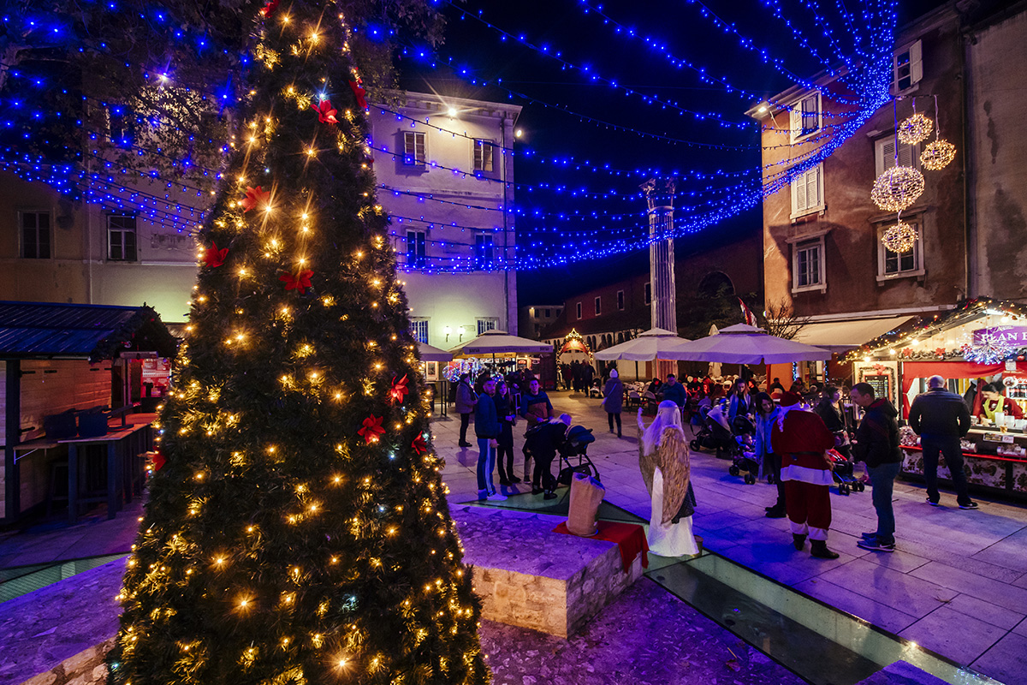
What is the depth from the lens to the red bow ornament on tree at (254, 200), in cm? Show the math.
Edges: (242, 206), (269, 191)
Actual span across the line of sight: about 14.8 cm
Apparent span = sqrt((269 - 242)^2 + (206 - 191)^2) = 31 px
Focal length: about 430 px
Distance from the camera = focal length * actual span / apparent span = 430 * 14.8 / 31 = 205.3 cm
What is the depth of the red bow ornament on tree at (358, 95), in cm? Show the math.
Edges: (354, 79), (366, 110)
Actual span across the line of sight: about 18.6 cm
Apparent span = sqrt((366 - 354)^2 + (110 - 79)^2) = 33 px
Distance from the camera = focal length * actual span / apparent span = 430 * 18.6 / 33 = 242.4 cm
